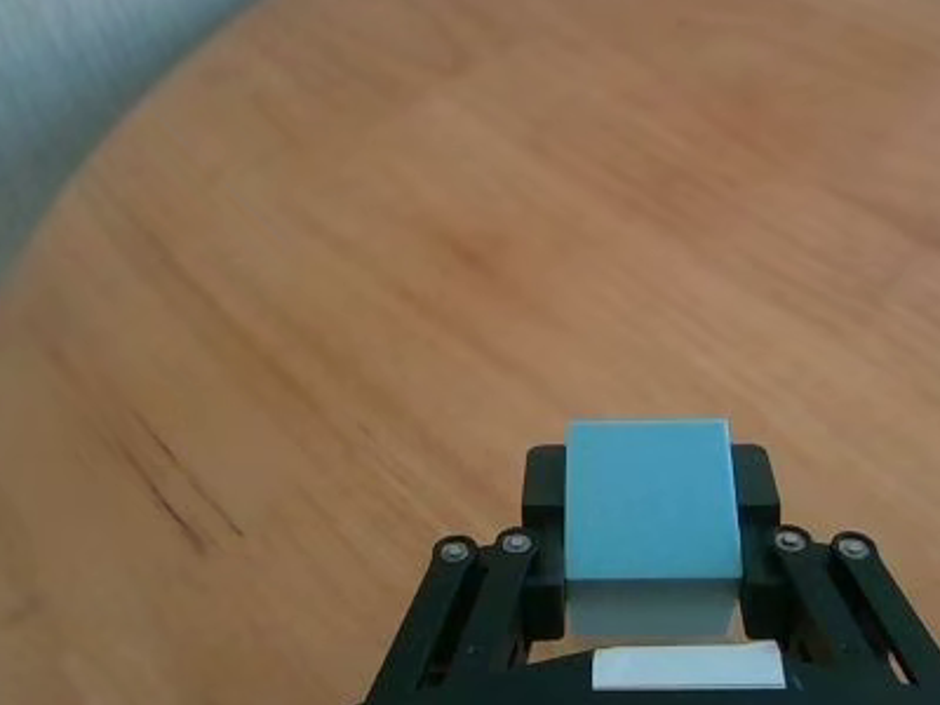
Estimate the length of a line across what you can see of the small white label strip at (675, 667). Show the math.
Real size ≈ 2.3 cm
Endpoints: (592, 671), (780, 664)
Size in pixels = √((780 - 592)² + (671 - 664)²) = 188 px
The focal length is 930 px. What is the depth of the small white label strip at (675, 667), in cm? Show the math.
Depth = focal length × real size / size in pixels = 930 × 2.3 / 188 = 11.4 cm
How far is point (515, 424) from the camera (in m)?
0.233
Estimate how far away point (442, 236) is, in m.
0.279
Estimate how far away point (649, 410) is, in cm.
23.3
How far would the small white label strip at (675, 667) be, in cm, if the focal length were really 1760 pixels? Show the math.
Depth = focal length × real size / size in pixels = 1760 × 2.3 / 188 = 21.5 cm
